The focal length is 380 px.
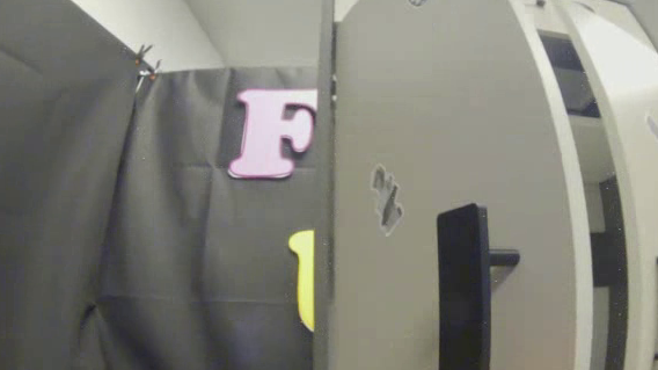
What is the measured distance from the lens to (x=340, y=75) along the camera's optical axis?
436 mm

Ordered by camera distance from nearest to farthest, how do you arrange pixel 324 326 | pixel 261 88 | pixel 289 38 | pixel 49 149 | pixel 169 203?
pixel 324 326
pixel 49 149
pixel 169 203
pixel 261 88
pixel 289 38

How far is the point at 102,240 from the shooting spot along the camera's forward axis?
840 millimetres

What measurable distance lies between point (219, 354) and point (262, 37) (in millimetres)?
2615

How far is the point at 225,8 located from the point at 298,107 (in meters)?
1.817

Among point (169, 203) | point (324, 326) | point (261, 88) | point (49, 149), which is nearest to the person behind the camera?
point (324, 326)

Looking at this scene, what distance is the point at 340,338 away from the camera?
1.069 feet

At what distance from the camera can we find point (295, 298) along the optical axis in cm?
84.2

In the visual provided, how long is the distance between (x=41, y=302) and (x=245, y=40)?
261.6 centimetres

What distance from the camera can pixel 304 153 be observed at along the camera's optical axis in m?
1.054

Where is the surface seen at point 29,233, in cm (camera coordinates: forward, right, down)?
(62.7, -67.4, 8.7)

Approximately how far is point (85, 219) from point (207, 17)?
7.356 feet

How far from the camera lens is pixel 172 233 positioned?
0.897 m

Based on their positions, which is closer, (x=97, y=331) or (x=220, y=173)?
(x=97, y=331)

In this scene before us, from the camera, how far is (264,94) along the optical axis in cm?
114.0

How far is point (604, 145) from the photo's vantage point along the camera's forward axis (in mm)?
460

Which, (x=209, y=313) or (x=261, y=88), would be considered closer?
(x=209, y=313)

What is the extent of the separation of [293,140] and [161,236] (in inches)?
18.73

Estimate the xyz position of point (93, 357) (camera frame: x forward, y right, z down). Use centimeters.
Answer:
(67.4, -58.6, 44.5)

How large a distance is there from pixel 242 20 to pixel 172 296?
7.818 feet

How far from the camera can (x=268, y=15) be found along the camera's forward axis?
2414 millimetres

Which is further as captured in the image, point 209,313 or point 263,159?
point 263,159

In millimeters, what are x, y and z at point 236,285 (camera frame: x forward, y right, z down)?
(851, -228, 273)
